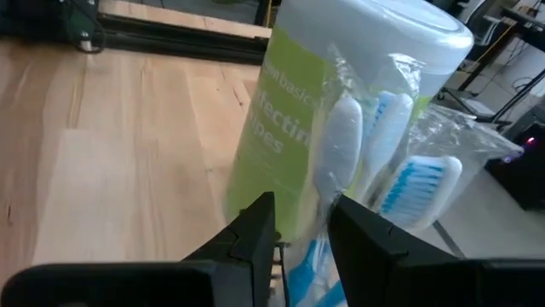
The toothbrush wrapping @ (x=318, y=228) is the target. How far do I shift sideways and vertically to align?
Right 0.005 metres, down 0.008 metres.
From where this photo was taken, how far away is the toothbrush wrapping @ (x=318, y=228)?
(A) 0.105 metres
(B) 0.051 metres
A
